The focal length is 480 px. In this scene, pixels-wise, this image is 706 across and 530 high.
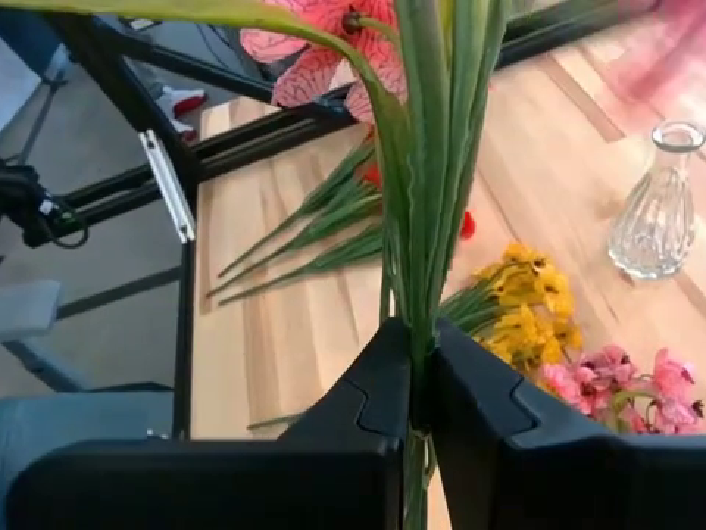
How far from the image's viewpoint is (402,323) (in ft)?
0.33

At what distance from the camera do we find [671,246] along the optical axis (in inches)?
15.13

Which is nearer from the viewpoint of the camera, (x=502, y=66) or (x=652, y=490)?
(x=652, y=490)

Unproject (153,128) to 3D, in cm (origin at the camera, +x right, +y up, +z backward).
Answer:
(-26.0, 17.8, -63.7)

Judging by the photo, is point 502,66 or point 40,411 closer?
point 502,66

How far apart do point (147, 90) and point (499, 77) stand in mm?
463

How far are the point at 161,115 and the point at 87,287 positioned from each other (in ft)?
5.48

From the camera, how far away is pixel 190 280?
606 mm

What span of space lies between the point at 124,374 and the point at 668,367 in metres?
1.76

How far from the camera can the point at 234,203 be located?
2.186ft

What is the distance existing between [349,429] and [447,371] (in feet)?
0.08

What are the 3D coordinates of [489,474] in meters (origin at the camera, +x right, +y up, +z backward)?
(0.018, -0.027, -0.062)

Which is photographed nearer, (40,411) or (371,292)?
(371,292)

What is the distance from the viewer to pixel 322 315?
51.1 centimetres

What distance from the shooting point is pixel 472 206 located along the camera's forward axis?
53.0 centimetres

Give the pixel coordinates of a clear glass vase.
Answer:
(659, 221)

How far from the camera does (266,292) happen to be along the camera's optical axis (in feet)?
1.82

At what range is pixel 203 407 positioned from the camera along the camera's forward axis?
49.4 cm
